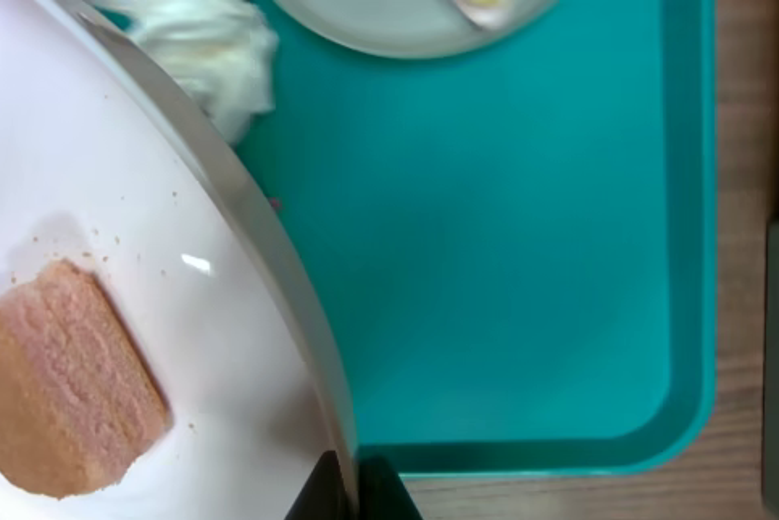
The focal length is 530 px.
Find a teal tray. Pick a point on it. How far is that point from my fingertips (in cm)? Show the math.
Where the fingertips would meet: pixel (349, 478), depth ≈ 9.5 cm
Teal tray: pixel (491, 176), depth ≈ 26.6 cm
Forward = object depth - fingertip depth = 26.6 - 9.5 = 17.1 cm
Right of the fingertips ≈ 7.0 cm
Down from the fingertips ≈ -9.2 cm
Straight-line distance = √(forward² + right² + down²) = √(17.1² + 7.0² + (-9.2)²) = 20.6 cm
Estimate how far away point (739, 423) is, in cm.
27.1
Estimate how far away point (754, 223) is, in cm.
25.0
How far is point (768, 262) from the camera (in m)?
0.251
